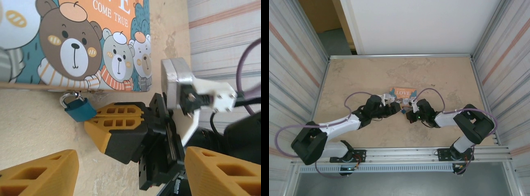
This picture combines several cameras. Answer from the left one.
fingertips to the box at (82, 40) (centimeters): 8.7
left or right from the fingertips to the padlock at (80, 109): left
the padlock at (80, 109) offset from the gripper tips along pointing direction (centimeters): 6.7
